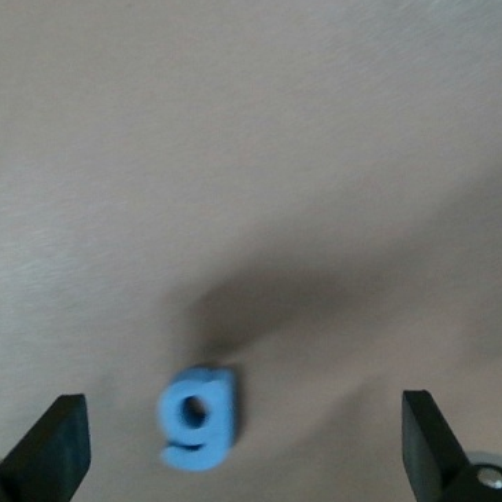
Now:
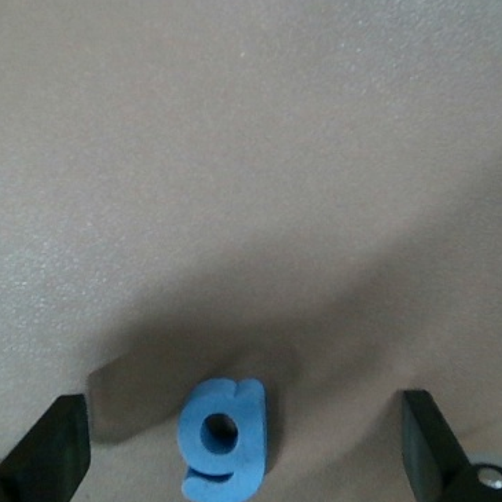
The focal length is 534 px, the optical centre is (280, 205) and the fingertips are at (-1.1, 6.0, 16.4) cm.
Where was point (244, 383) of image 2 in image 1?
[218, 371]
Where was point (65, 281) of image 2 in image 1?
[78, 283]
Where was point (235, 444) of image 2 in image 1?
[208, 421]
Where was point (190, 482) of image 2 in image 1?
[169, 450]
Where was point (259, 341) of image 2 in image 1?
[244, 335]
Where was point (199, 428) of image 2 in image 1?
[178, 407]
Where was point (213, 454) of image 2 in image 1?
[189, 428]
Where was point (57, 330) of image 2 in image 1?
[66, 325]
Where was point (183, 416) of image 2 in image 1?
[165, 396]
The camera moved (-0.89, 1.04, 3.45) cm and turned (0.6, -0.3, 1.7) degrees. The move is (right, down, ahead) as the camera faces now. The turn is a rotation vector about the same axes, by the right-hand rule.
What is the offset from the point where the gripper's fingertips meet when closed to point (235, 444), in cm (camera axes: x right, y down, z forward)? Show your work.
Same point in image 1: (208, 421)
Lens distortion: small
With the camera's turn undone = (208, 421) rotated by (-0.6, 0.3, -1.7) degrees = (217, 429)
Parallax in x = 217 - 235 = -18 px
Pixels from centre = 217 - 280 = -63 px
Depth = (focal length * move right - pixels from centre * move ahead) / parallax = (534 * (-0.89) - (-63) * 3.45) / (-18) = (-475.26 - (-217.35)) / (-18) = -257.91 / (-18) = 14.3 cm
Right of the camera = (x - centre x) * depth / focal length = (235 - 280) * 14.3 / 534 = -1.2 cm
Down from the camera = (y - centre y) * depth / focal length = (444 - 205) * 14.3 / 534 = 6.4 cm
From the fingertips = (right, down, depth) - fingertips = (-1.2, 6.4, 14.3) - (-1.1, 6.0, 16.4) = (-0.1, 0.4, -2.1) cm
Between the fingers? yes
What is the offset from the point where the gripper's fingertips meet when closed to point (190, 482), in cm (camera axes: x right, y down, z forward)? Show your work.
Same point in image 1: (169, 450)
Lens distortion: small
With the camera's turn undone = (169, 450) rotated by (-0.6, 0.3, -1.7) degrees = (179, 460)
Parallax in y = 460 - 482 = -22 px
Pixels from centre = 460 - 205 = 255 px
Depth = (focal length * move down - pixels from centre * move ahead) / parallax = (534 * 1.04 - 255 * 3.45) / (-22) = (555.36 - 879.75) / (-22) = -324.39 / (-22) = 14.7 cm
Right of the camera = (x - centre x) * depth / focal length = (190 - 280) * 14.7 / 534 = -2.5 cm
Down from the camera = (y - centre y) * depth / focal length = (482 - 205) * 14.7 / 534 = 7.6 cm
From the fingertips = (right, down, depth) - fingertips = (-2.5, 7.6, 14.7) - (-1.1, 6.0, 16.4) = (-1.4, 1.6, -1.7) cm
Between the fingers? maybe
